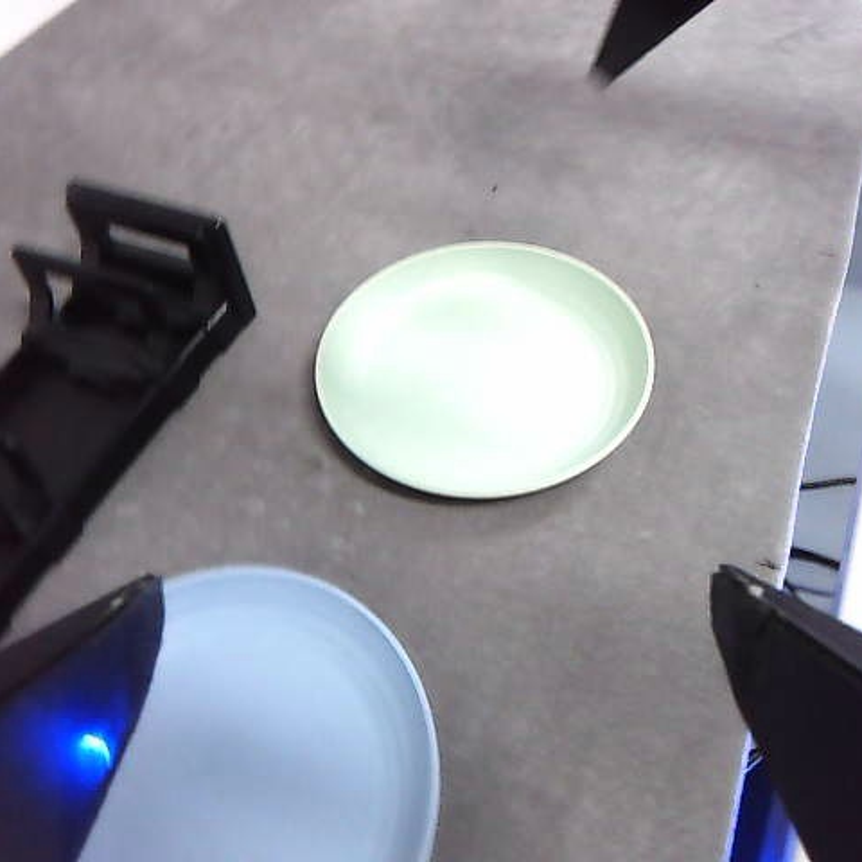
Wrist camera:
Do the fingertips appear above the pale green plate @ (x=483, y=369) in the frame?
No.

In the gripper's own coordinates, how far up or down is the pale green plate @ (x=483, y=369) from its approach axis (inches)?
2.7 in down.

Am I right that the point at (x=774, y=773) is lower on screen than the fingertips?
Yes.

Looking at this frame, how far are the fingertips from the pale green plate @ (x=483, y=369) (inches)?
Roughly 15.0 in.

